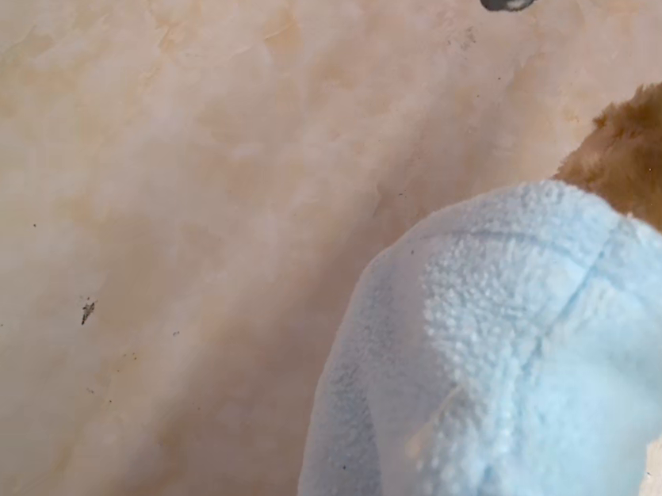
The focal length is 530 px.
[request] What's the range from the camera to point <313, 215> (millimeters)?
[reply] 381 millimeters
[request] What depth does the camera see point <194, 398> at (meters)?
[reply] 0.340 meters
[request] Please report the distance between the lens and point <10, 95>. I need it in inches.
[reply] 18.9 inches
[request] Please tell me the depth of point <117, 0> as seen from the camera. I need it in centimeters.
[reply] 51.3 centimeters
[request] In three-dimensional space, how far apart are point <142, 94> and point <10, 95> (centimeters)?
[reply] 9.9 centimeters
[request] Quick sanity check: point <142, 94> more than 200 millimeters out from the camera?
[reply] Yes
